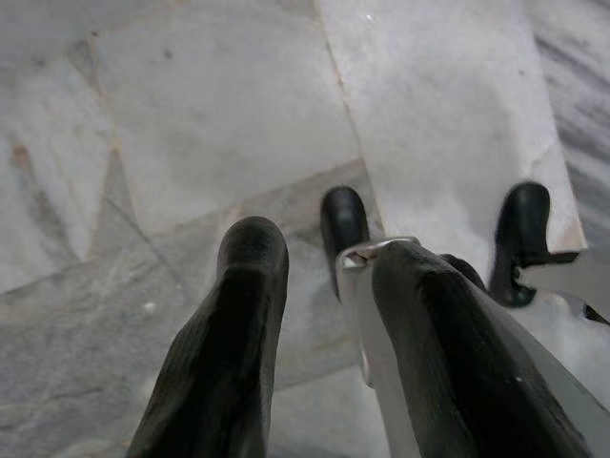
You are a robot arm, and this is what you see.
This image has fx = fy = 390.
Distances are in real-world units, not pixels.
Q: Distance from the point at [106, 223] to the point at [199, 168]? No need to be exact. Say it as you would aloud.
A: Seventeen centimetres.
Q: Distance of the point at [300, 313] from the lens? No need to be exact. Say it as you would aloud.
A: Sixty-two centimetres.
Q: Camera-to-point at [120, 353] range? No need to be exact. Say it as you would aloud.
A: Sixty-three centimetres.
